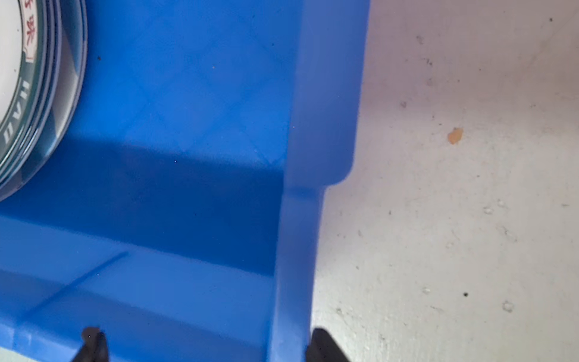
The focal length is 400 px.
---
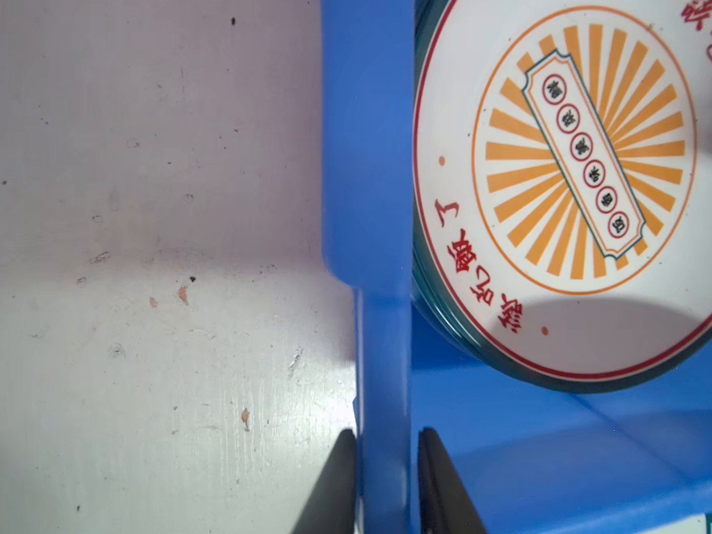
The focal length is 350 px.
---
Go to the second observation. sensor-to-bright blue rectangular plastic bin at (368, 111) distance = 74 millimetres
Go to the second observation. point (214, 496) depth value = 180 millimetres
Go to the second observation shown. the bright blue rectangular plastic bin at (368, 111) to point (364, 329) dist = 46 millimetres
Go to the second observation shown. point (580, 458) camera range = 119 millimetres
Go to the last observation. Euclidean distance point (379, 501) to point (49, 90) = 184 millimetres
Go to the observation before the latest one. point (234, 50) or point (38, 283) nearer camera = point (38, 283)
